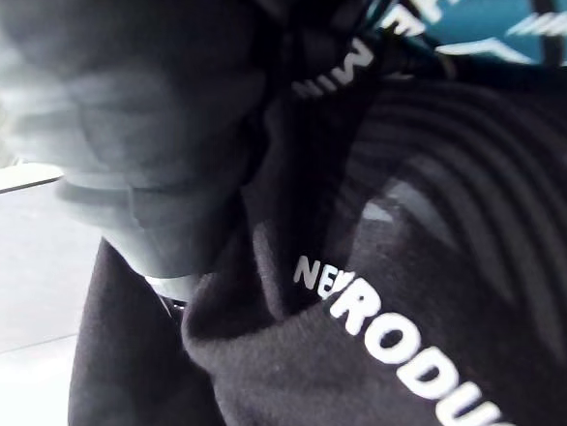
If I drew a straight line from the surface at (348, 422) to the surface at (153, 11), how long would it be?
11.8 cm
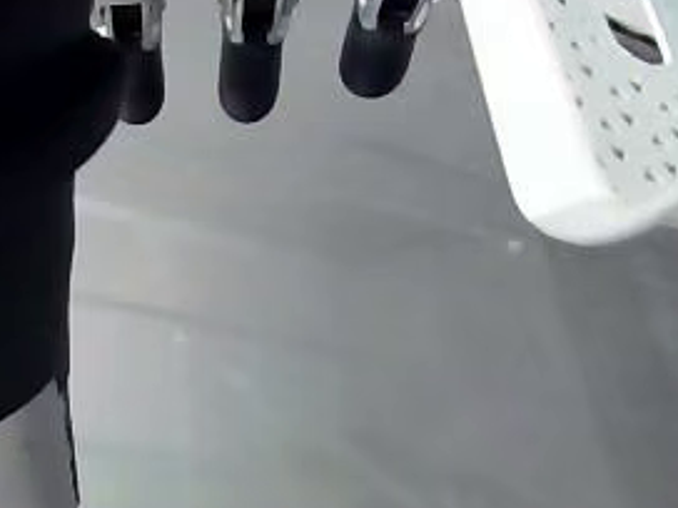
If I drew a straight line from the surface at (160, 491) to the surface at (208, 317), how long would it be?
9.2 cm
